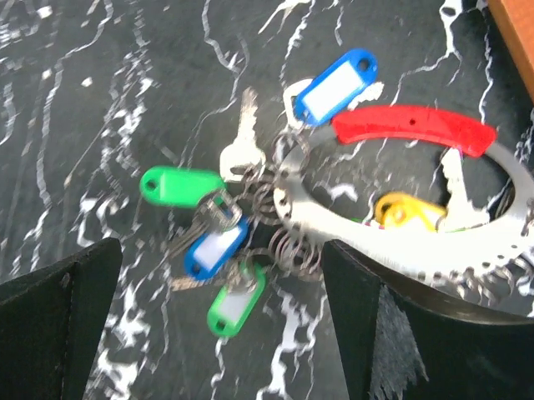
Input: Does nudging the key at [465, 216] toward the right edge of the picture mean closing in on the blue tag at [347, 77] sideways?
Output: no
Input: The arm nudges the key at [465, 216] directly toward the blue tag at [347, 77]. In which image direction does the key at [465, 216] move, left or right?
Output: left
